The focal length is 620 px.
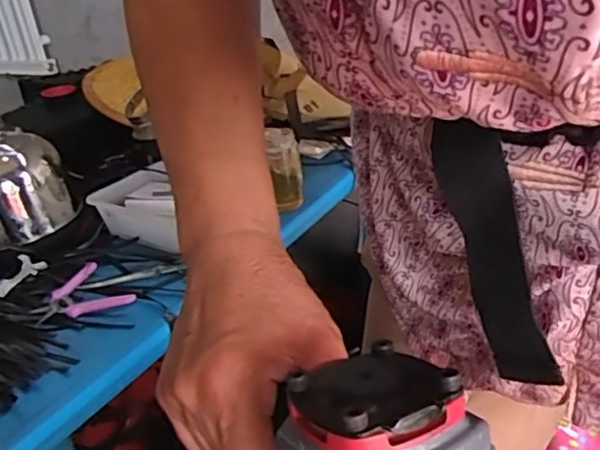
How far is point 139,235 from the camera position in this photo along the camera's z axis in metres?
1.098

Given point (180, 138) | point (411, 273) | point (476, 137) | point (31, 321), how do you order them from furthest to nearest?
point (31, 321) → point (411, 273) → point (180, 138) → point (476, 137)

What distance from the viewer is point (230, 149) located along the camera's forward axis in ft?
1.042

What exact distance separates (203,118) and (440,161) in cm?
13.0

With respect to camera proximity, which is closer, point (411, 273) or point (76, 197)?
point (411, 273)

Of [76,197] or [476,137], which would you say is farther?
[76,197]

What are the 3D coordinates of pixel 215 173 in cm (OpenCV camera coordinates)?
(-4.2, -2.5, 31.2)

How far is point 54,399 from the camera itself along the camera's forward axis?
762 millimetres

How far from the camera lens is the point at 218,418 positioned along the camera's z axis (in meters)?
0.257

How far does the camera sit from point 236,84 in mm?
331

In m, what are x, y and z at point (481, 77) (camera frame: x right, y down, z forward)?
(0.047, -0.038, 0.164)

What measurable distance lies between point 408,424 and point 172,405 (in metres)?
0.135

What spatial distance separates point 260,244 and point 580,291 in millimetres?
148

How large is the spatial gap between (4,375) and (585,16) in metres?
0.857

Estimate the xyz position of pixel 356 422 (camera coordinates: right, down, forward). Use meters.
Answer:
(0.017, 0.058, 0.180)

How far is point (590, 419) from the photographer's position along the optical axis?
351 mm

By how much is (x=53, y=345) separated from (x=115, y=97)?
83.5cm

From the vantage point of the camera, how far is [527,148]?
0.789 ft

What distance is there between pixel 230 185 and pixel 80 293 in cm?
75.9

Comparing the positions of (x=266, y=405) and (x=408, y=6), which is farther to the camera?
(x=266, y=405)

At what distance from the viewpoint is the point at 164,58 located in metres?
0.342

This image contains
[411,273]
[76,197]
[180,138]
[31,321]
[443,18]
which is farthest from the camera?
[76,197]

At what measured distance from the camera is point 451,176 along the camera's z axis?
253 millimetres
